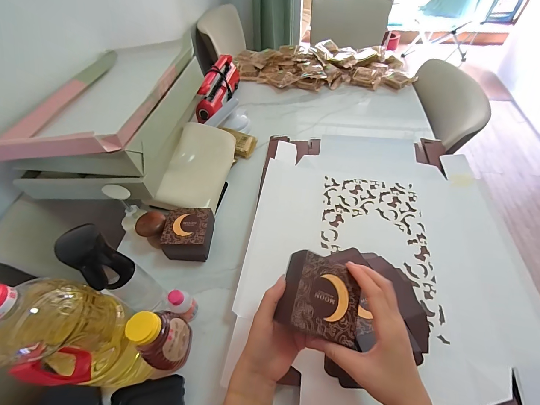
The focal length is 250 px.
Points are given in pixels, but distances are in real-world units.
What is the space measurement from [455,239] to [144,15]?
1261 mm

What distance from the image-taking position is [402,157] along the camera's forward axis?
2.240 feet

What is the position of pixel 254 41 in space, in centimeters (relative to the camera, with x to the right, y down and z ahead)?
(-10.4, -107.1, 168.3)

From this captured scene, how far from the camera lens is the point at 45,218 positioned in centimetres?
58.1

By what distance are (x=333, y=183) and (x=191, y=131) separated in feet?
1.272

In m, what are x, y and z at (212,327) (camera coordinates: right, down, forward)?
(-0.108, 0.235, 0.477)

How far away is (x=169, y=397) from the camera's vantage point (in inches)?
15.83

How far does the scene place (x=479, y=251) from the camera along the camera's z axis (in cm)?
49.5

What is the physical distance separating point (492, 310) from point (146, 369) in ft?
1.952

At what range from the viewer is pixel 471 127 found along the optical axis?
2.211 feet

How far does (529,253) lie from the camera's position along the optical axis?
1224 millimetres

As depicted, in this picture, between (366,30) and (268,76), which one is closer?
(268,76)

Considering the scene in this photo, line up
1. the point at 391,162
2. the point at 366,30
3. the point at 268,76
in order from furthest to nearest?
the point at 366,30 > the point at 268,76 > the point at 391,162

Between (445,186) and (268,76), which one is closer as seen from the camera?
(445,186)

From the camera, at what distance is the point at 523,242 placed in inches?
50.07

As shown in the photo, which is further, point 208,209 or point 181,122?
point 181,122

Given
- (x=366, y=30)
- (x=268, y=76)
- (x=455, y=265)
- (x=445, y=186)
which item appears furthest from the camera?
(x=366, y=30)

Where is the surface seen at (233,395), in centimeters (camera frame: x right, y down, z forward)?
(-4.4, 23.2, 30.5)

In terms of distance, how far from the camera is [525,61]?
6.413ft

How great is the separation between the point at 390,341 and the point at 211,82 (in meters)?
0.824

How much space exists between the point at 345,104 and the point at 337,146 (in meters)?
0.233

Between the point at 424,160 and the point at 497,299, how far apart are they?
14.12 inches

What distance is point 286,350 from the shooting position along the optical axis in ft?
1.086
